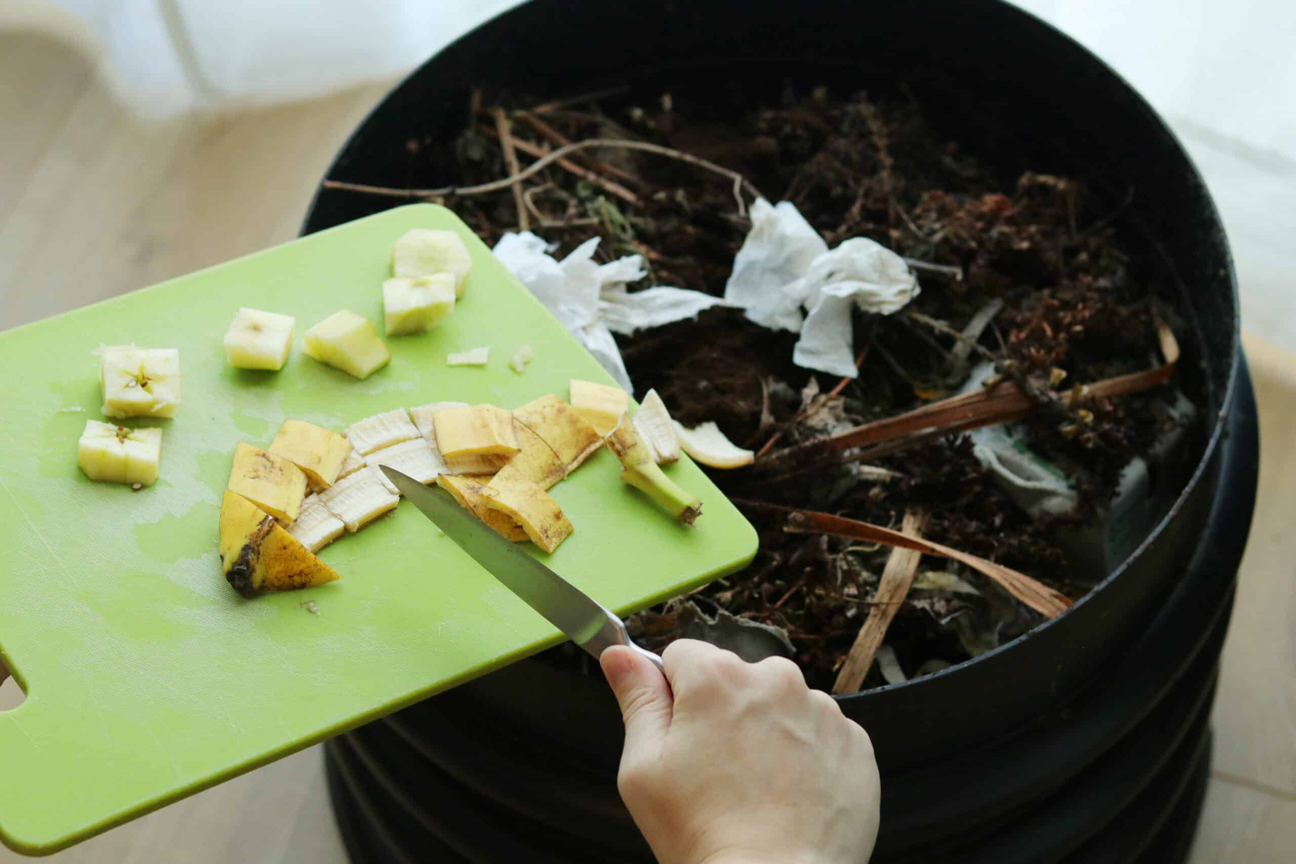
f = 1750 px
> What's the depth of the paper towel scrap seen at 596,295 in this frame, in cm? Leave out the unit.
78.3
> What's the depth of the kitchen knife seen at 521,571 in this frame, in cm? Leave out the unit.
62.2
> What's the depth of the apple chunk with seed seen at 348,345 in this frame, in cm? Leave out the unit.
69.6
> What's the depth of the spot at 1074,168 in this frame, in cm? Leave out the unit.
88.6
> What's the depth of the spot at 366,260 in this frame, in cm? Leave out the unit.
74.7
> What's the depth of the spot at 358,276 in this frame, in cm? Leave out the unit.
73.9
